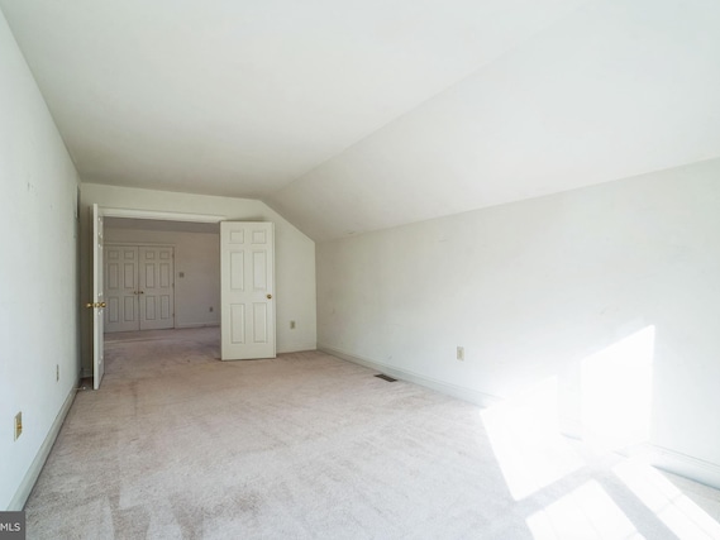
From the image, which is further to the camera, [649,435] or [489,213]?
[489,213]

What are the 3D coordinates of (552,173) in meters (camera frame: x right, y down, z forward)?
(1.37, -0.69, 2.77)

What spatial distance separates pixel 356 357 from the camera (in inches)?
204

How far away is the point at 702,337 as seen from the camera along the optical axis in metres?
2.18

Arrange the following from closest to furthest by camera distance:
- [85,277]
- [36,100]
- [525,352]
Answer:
[36,100], [525,352], [85,277]

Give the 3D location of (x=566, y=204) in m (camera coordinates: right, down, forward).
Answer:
(1.51, -0.48, 2.83)

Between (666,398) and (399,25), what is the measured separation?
2.59m

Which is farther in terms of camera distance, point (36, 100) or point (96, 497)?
point (36, 100)

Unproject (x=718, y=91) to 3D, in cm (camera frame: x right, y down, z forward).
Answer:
(171, -85, 188)

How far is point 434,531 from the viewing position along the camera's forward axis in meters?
1.71

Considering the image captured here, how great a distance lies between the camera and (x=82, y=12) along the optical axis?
1729 mm

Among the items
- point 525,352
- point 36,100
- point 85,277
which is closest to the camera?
point 36,100

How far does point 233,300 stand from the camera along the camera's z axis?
5438 millimetres

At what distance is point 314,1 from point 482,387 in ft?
10.3

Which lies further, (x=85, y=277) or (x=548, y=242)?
(x=85, y=277)

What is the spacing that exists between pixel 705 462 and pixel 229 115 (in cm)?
375

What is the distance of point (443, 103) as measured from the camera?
2651mm

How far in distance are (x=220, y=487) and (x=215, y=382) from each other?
229cm

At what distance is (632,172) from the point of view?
8.06 ft

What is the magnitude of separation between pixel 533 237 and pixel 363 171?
5.73 feet

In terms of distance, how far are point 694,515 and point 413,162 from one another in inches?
112

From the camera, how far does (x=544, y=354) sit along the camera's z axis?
296cm

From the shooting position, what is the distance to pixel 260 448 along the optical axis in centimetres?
254
